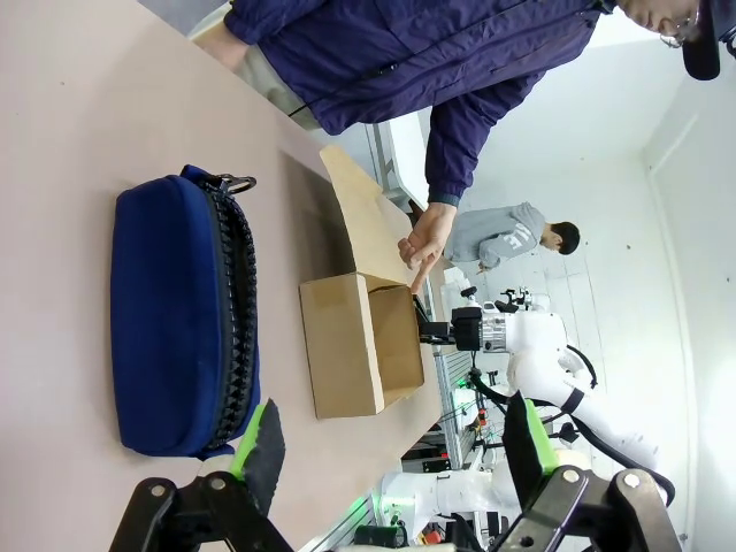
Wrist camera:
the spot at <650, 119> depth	8 feet
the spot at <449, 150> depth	3 feet
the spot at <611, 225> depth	10 feet
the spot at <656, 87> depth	7 feet
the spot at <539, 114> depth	8 feet
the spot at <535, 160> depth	10 feet
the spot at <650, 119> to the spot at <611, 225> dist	3 feet
